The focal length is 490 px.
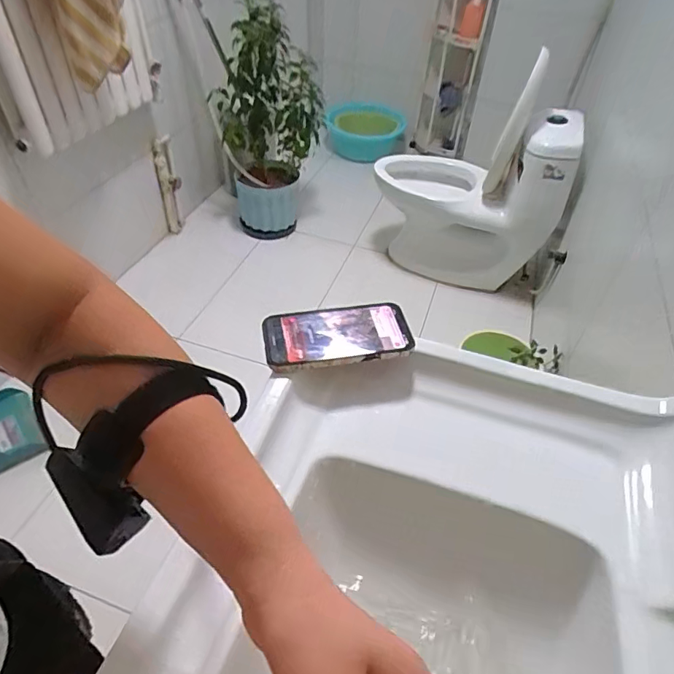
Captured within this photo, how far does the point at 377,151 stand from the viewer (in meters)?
2.117

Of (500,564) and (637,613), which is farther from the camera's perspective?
(500,564)

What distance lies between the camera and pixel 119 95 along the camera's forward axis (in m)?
1.368

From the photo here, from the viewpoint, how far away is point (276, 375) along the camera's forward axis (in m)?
0.514

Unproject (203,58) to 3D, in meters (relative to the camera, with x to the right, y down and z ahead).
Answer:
(-0.432, -0.898, 1.575)

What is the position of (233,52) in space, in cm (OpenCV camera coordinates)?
(-32.9, -89.8, 154.3)

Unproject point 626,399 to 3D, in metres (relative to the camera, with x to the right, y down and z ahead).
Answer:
(0.300, 0.065, 0.506)

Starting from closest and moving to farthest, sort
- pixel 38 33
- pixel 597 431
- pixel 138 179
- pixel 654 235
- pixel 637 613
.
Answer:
pixel 637 613 → pixel 597 431 → pixel 38 33 → pixel 654 235 → pixel 138 179

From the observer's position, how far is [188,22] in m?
1.488

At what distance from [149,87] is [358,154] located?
934 mm

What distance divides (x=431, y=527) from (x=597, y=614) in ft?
0.493

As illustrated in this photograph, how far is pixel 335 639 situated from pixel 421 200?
5.241 ft

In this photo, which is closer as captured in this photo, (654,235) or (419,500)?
(419,500)

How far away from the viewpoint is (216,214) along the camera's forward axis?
217.9 cm

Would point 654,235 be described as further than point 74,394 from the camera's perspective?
Yes

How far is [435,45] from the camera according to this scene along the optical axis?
1.682m

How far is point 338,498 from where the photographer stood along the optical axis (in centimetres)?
49.0

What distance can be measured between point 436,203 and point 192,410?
4.986 ft

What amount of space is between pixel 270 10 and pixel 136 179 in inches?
26.99

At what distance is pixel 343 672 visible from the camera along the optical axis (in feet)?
0.695

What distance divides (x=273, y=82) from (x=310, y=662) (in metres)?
1.709

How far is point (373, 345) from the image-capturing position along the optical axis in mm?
527

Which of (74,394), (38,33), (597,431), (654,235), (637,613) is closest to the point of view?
(74,394)
